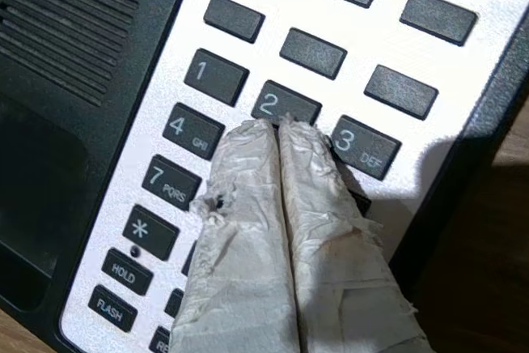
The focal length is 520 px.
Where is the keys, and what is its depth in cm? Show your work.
Position in the image: (269, 103)
Endpoints: (259, 97), (314, 122)
Apparent size = √((314 - 259)² + (122 - 97)²) = 60 px
Real size ≈ 1.5 cm
Depth = focal length · real size / apparent size = 520 · 1.5 / 60 = 13.0 cm
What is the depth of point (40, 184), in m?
0.161
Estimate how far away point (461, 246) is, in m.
0.142
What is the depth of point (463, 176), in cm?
11.3
